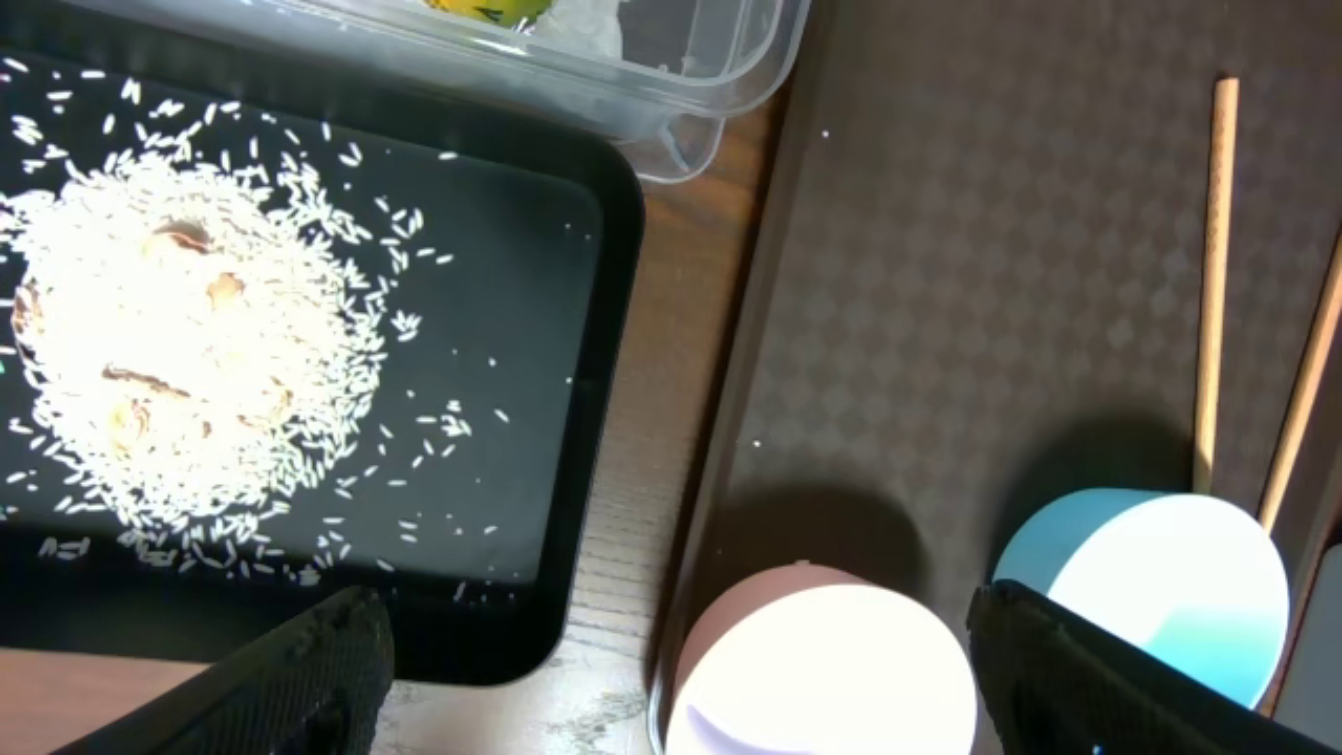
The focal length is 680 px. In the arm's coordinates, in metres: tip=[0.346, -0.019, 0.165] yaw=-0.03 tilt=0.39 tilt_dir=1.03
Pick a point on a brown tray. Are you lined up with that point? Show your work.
Brown tray: at (961, 365)
Where the gripper would land: (585, 416)
Gap right in the image ≈ 0.158 m
Gap up in the image ≈ 0.018 m
Image right, in the arm's axes = (cos(yaw), sin(yaw)) = (cos(-0.03), sin(-0.03)) = (1.000, -0.030)
Image up, in the arm's axes = (-sin(yaw), cos(yaw)) = (0.030, 1.000)
Move = gap right × image right + gap up × image up = 0.158 × (1.000, -0.030) + 0.018 × (0.030, 1.000) = (0.159, 0.013) m
New position = tip + move = (0.346, -0.019) + (0.159, 0.013) = (0.505, -0.006) m
Length of the move = √(0.159² + 0.013²) = 0.160 m
Lined up (within 0.02 m)? 0.160 ≥ 0.02, so no
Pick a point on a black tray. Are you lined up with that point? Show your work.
Black tray: at (533, 202)
Where the gripper would land: (585, 416)
Gap right in the image ≈ -0.019 m
Gap up in the image ≈ 0.078 m
Image right, in the arm's axes = (cos(yaw), sin(yaw)) = (cos(-0.03), sin(-0.03)) = (1.000, -0.030)
Image up, in the arm's axes = (-sin(yaw), cos(yaw)) = (0.030, 1.000)
Move = gap right × image right + gap up × image up = -0.019 × (1.000, -0.030) + 0.078 × (0.030, 1.000) = (-0.017, 0.079) m
New position = tip + move = (0.346, -0.019) + (-0.017, 0.079) = (0.329, 0.060) m
Length of the move = √((-0.017)² + 0.079²) = 0.081 m
Lined up (within 0.02 m)? 0.081 ≥ 0.02, so no
